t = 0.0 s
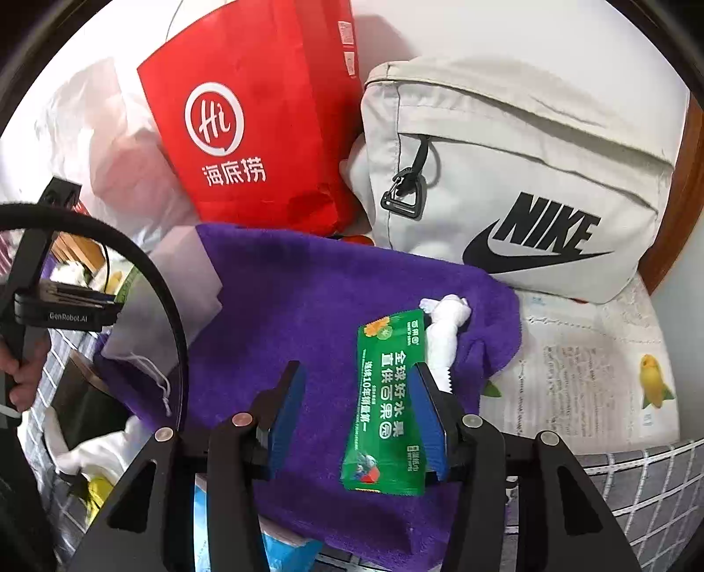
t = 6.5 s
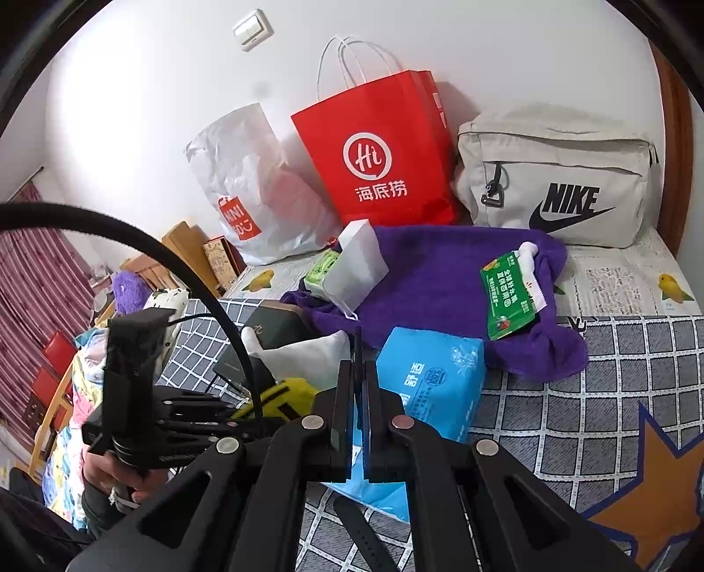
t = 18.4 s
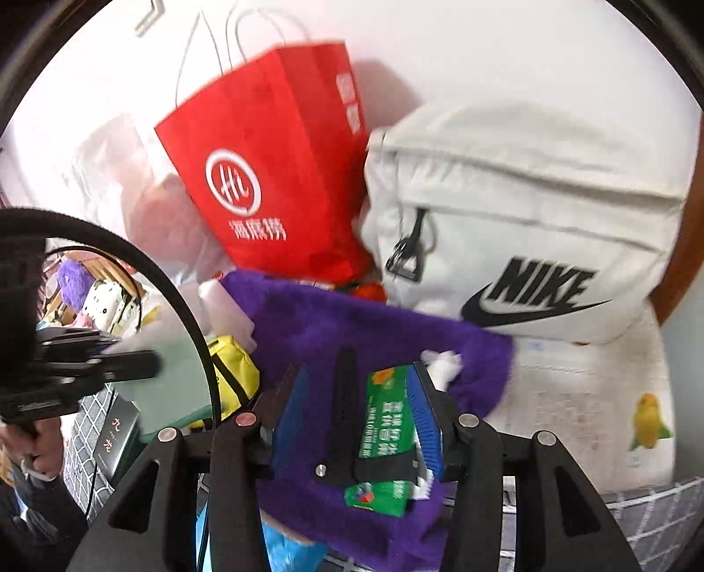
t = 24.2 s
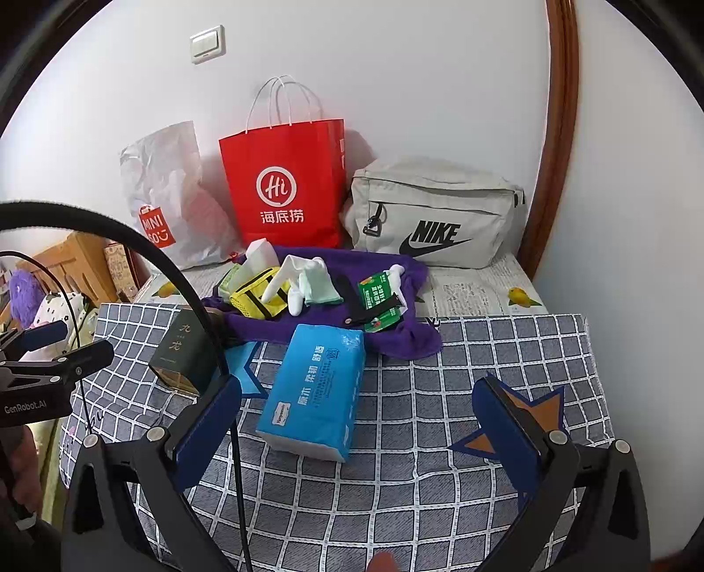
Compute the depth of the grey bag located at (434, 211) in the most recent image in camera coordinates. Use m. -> 0.47
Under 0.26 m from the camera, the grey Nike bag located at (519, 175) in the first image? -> Yes
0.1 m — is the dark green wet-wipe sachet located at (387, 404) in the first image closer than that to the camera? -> No
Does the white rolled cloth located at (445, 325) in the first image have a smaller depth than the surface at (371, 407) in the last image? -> Yes
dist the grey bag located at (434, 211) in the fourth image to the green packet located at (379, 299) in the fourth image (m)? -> 0.20
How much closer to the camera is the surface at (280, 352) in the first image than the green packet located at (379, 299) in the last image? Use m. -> 0.23
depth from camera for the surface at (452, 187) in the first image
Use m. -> 0.18
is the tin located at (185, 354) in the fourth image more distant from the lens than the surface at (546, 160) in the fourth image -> No
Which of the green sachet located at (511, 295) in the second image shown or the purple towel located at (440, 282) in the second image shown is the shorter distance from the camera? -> green sachet
